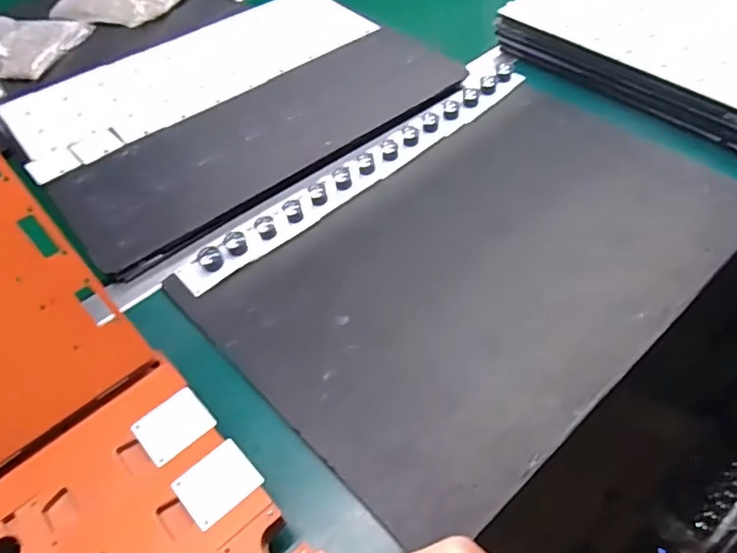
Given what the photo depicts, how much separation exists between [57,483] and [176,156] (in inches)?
14.97

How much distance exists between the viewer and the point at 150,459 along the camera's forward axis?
0.406 metres

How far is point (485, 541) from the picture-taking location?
1004mm

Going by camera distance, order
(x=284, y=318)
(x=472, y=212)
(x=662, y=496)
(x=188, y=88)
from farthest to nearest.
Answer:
1. (x=662, y=496)
2. (x=188, y=88)
3. (x=472, y=212)
4. (x=284, y=318)

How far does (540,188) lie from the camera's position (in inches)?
23.19

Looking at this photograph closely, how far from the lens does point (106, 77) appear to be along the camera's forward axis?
776 millimetres

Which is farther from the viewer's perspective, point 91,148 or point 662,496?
point 662,496

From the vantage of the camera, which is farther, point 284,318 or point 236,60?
point 236,60

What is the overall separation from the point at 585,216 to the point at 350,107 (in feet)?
0.987

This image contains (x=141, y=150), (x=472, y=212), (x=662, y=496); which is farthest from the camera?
(x=662, y=496)

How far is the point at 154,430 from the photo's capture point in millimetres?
419

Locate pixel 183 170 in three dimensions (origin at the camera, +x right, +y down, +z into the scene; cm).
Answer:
(-20.4, -11.5, 64.6)

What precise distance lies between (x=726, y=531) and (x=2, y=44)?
127.1 cm

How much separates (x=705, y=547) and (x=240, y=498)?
780 mm

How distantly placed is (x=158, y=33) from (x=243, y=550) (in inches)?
30.69

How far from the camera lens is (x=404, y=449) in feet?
1.391

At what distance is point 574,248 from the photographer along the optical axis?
1.778ft

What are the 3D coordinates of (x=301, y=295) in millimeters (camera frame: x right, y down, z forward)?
(-60, 18, 519)

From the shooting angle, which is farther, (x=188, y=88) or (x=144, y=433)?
(x=188, y=88)

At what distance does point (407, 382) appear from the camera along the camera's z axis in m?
0.461

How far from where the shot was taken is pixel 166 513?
14.95 inches

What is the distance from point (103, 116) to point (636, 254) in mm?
632

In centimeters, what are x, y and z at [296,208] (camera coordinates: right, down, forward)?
(-7.2, -6.8, 58.9)
